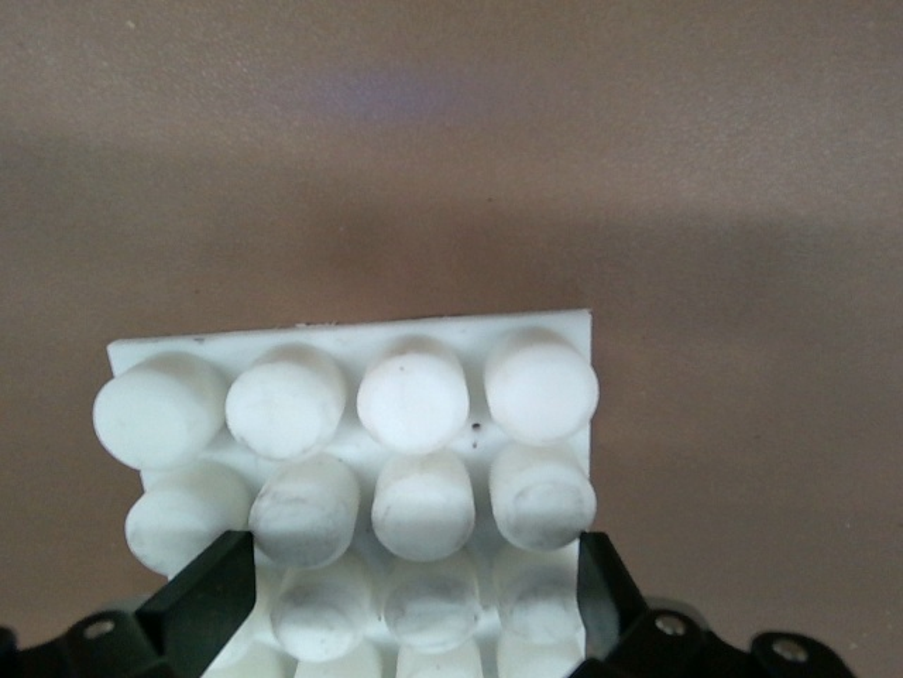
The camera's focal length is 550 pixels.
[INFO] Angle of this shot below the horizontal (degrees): 73
